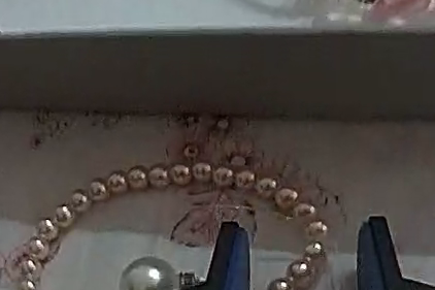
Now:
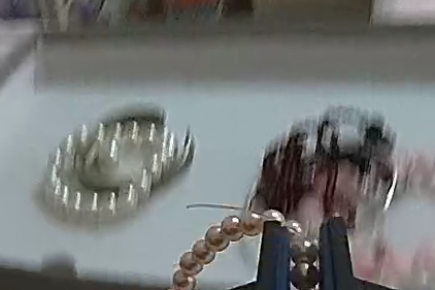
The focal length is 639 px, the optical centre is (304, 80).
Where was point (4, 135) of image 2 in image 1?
out of view
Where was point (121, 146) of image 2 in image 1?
out of view
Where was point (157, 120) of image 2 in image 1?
out of view
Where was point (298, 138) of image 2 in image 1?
out of view
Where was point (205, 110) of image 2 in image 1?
out of view
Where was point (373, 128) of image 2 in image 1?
out of view
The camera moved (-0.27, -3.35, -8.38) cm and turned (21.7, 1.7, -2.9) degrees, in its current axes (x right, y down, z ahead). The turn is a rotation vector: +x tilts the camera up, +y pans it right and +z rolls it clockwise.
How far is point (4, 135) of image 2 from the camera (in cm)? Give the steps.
Match in image 1: out of view, so can't triangulate
Estimated depth ≈ 35.6 cm
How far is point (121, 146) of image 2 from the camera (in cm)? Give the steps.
Match in image 1: out of view, so can't triangulate
Estimated depth ≈ 33.2 cm
